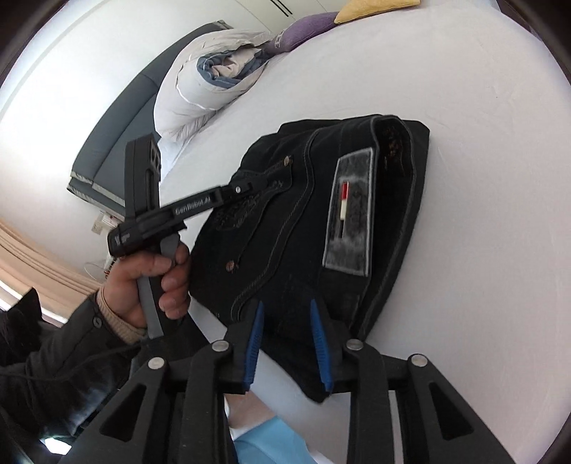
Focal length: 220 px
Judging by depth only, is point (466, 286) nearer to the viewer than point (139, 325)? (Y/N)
Y

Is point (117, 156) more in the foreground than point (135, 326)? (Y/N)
N

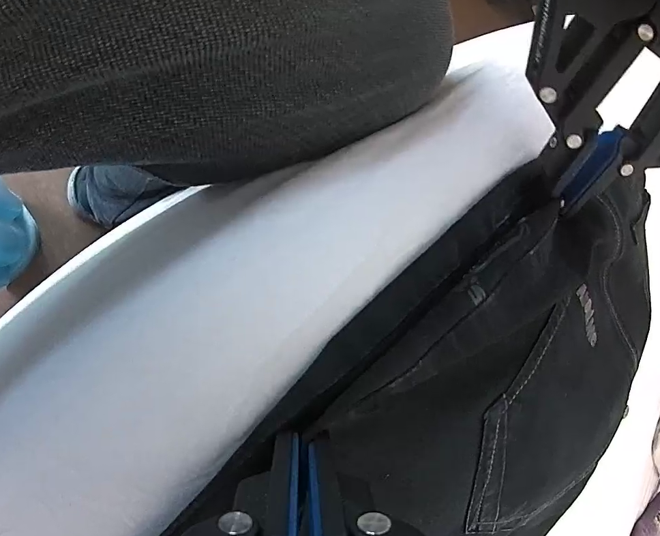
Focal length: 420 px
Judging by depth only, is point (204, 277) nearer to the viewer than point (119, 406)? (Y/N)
N

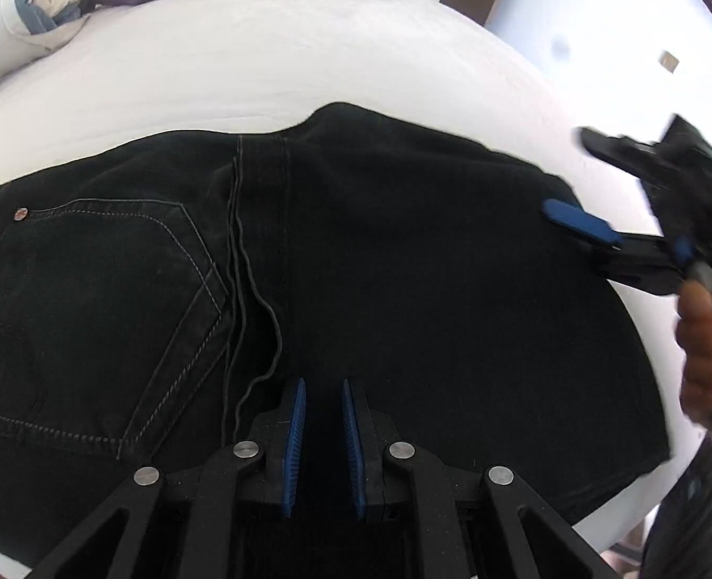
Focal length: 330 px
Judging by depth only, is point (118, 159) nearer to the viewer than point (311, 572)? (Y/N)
N

